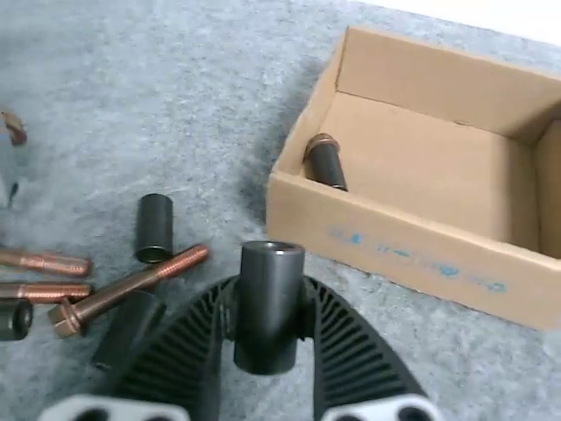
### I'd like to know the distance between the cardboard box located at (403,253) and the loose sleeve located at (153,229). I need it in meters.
0.12 m

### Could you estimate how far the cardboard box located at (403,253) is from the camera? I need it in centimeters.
18 cm

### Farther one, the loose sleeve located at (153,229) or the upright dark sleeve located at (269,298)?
the loose sleeve

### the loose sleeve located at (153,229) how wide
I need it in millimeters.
17 mm

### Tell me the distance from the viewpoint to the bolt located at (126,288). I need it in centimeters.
18 cm

